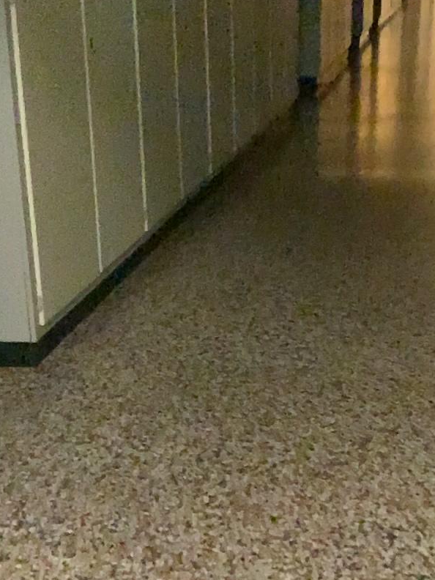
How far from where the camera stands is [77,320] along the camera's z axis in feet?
14.3

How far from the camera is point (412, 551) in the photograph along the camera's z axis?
2.68 metres

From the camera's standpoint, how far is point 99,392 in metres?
3.70

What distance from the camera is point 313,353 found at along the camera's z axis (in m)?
3.99

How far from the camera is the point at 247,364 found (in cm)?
391

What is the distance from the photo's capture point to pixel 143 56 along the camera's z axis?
4.91 m

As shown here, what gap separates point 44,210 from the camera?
3904 millimetres

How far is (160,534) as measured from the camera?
110 inches
